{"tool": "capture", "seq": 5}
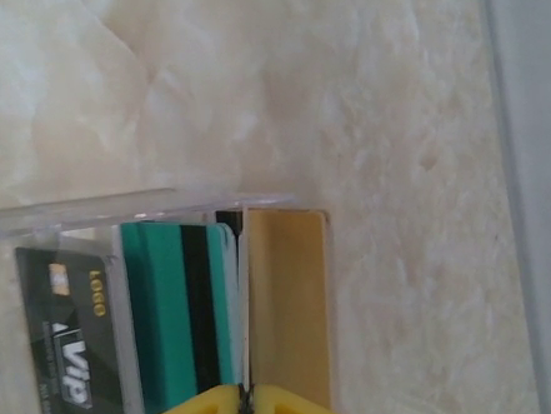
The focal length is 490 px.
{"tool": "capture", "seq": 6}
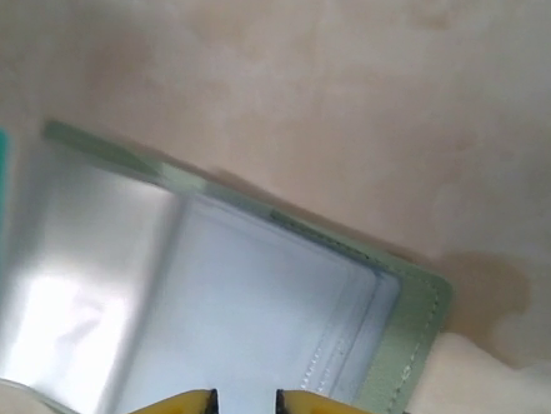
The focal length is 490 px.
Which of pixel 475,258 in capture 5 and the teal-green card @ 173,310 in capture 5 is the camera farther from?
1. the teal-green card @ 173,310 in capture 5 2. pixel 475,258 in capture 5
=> 2.
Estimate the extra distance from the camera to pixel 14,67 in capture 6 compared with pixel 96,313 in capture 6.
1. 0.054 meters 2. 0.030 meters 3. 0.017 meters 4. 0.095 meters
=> 2.
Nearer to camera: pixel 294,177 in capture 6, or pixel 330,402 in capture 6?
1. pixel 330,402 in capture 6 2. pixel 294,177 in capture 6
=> 1.
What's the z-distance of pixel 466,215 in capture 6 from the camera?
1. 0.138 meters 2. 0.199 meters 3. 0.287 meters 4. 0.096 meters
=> 1.
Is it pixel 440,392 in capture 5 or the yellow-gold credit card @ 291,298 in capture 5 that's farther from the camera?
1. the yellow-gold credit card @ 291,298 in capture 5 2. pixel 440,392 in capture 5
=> 2.
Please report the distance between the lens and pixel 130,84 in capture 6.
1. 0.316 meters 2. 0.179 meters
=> 2.
